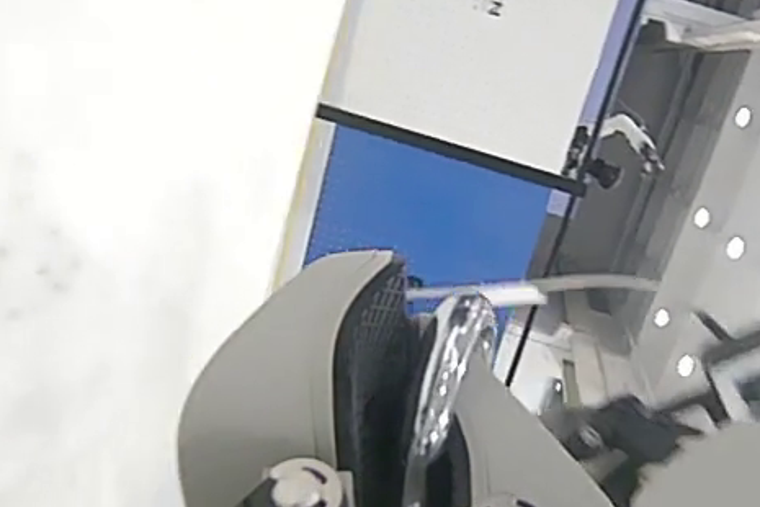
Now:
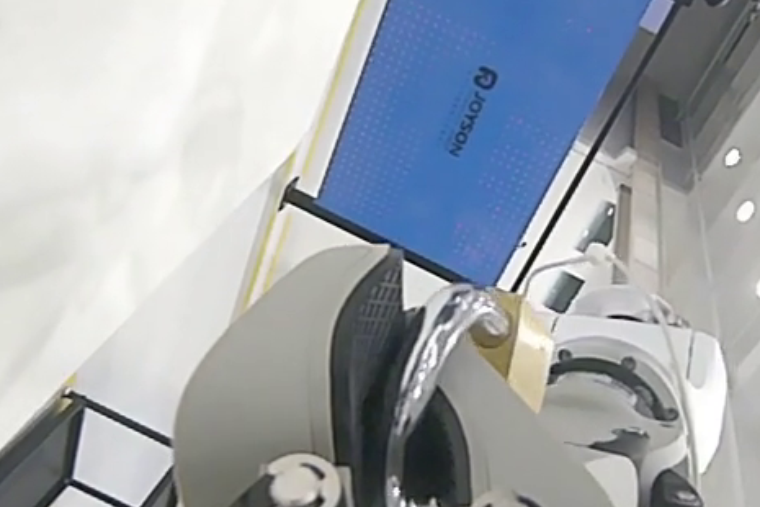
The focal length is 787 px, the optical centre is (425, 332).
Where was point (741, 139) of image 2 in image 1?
[666, 300]
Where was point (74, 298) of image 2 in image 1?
out of view
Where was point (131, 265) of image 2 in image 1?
out of view
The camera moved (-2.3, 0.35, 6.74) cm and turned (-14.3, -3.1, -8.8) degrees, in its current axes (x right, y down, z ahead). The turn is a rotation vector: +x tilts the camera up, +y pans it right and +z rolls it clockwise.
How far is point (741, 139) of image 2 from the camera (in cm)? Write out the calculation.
In image 1: (666, 300)
Lens distortion: small
With the camera's turn undone = (666, 300) rotated by (14.3, 3.1, 8.8) degrees = (741, 139)
Parallax in x = 741 - 741 = 0 px, too small to triangulate
Estimated depth ≈ 1208.2 cm
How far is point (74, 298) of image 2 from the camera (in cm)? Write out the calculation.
In image 1: out of view, so can't triangulate
Estimated depth ≈ 34.8 cm
